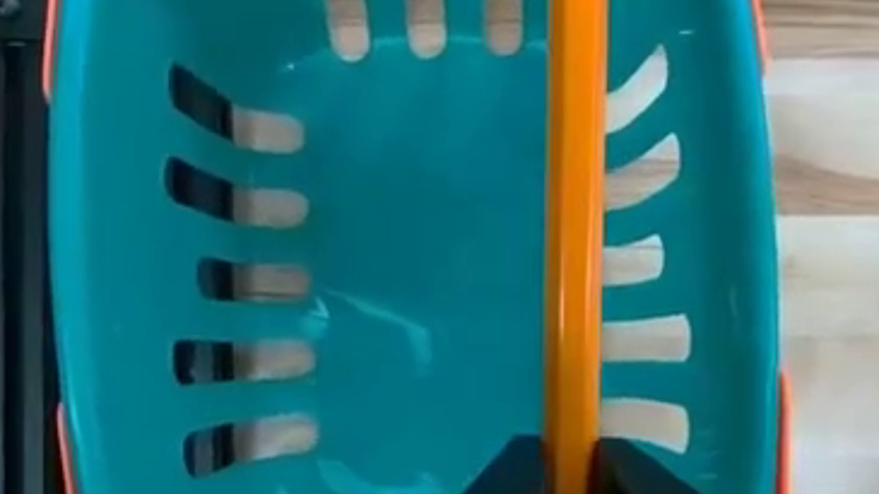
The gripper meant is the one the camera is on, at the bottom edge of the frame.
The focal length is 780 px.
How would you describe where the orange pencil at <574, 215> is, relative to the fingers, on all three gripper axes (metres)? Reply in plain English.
0.002 m left, 0.037 m up and 0.002 m back from the fingertips.

